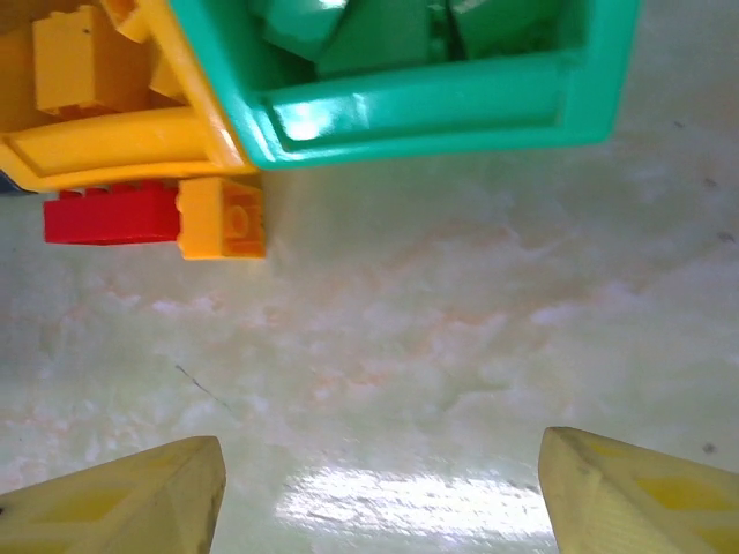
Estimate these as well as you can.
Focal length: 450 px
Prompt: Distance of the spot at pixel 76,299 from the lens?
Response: 23.9 centimeters

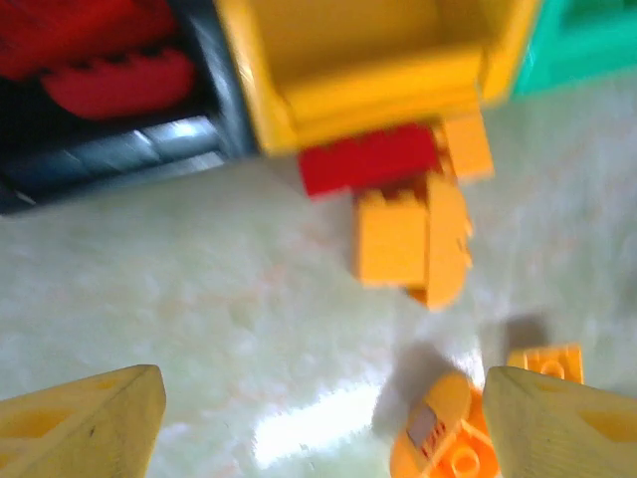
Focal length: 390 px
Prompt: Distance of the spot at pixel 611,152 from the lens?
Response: 22.4 centimeters

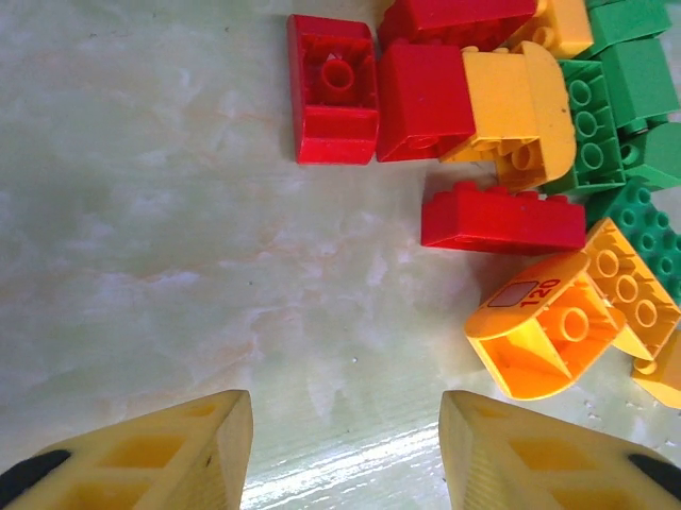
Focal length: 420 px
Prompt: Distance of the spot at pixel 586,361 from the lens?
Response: 16.1 centimeters

